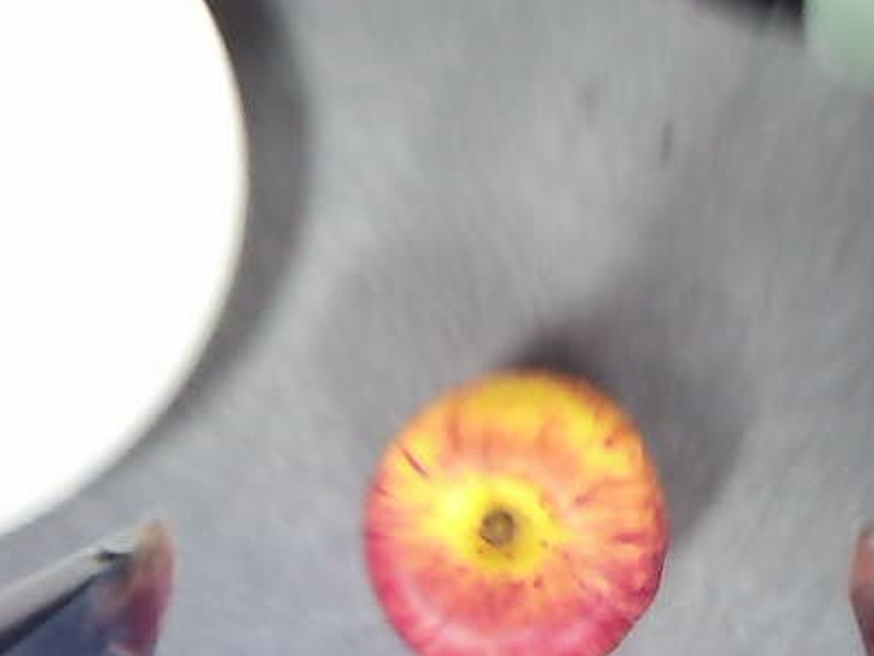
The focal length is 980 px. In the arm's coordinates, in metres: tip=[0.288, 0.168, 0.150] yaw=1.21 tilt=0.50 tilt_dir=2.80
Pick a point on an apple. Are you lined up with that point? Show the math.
Apple: pixel (515, 537)
Where the gripper would land: (516, 525)
Error right in the image ~ 0.000 m
Error up in the image ~ -0.003 m
Image right, in the arm's axes = (cos(yaw), sin(yaw)) = (cos(1.21), sin(1.21)) = (0.353, 0.936)
Image up, in the arm's axes = (-sin(yaw), cos(yaw)) = (-0.936, 0.353)
Move = error right * image right + error up * image up = 0.000 * (0.353, 0.936) + (-0.003) * (-0.936, 0.353) = (0.003, -0.001) m
Target = tip + move = (0.288, 0.168) + (0.003, -0.001) = (0.291, 0.167) m
Distance to move = sqrt(0.003**2 + (-0.001)**2) = 0.003 m
Lined up (within 0.02 m)? 0.003 < 0.02, so yes
